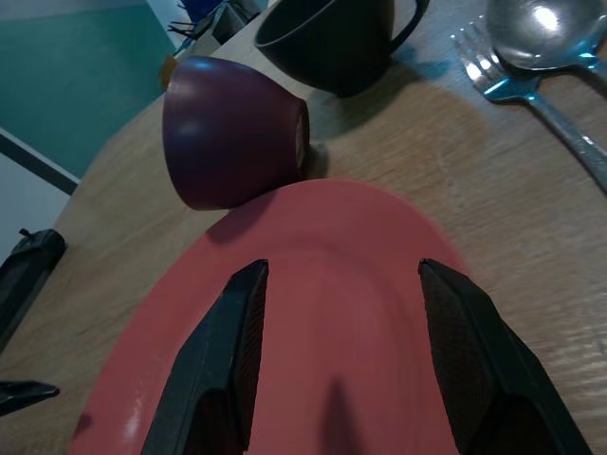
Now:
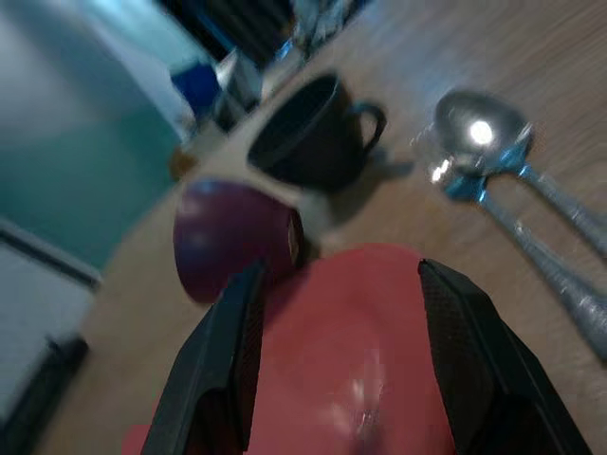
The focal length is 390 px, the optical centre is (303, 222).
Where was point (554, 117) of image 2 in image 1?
out of view
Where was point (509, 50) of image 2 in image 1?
out of view
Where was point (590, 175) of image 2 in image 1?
out of view
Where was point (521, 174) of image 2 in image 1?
[589, 70]
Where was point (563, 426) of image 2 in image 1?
on the gripper
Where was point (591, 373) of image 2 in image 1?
out of view
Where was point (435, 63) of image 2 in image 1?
out of view
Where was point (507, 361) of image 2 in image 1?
on the gripper
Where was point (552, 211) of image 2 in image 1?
out of view
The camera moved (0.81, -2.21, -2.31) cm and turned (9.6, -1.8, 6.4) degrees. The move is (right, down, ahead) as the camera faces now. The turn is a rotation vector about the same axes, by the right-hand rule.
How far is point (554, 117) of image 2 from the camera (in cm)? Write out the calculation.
Same point in image 1: out of view, so can't triangulate
Estimated depth ≈ 18.3 cm
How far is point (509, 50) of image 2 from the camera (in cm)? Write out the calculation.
Same point in image 1: out of view, so can't triangulate
Estimated depth ≈ 24.3 cm
